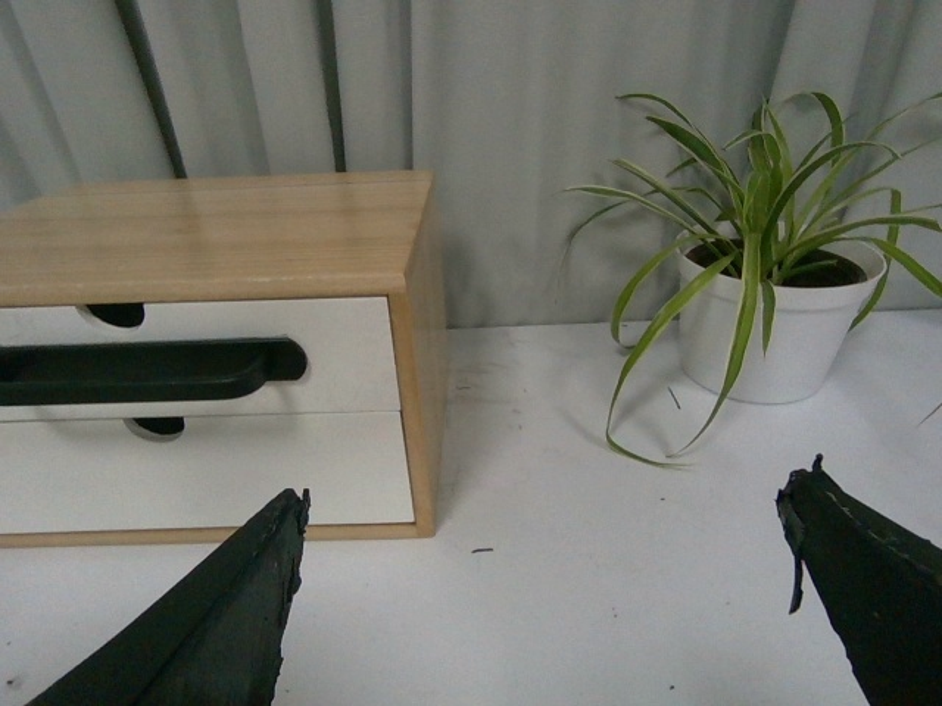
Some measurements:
1. If the camera's view of one object were obstructed by the other after lining them up, which would be getting obstructed, the potted spider plant or the handle? Format: JSON
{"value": "the potted spider plant"}
2. Which of the potted spider plant or the handle could the wrist camera touch with a shorter straight move? Format: JSON
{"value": "the handle"}
3. If you reflected this image in a mirror held along its bottom edge, would the reflection show the potted spider plant to the left or right of the handle? Format: JSON
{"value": "right"}
4. If the potted spider plant slid sideways at a constant speed, which way, left or right, would get it out of the photo later? Format: JSON
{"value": "left"}
5. Which way, right or left, would I slide the gripper in a photo edit to move it away from the handle? Format: JSON
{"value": "right"}
6. If the arm reached for the image centre instead of the plain white drawer seen at (74, 477), which way would it be off from the plain white drawer seen at (74, 477), right or left? Format: JSON
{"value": "right"}
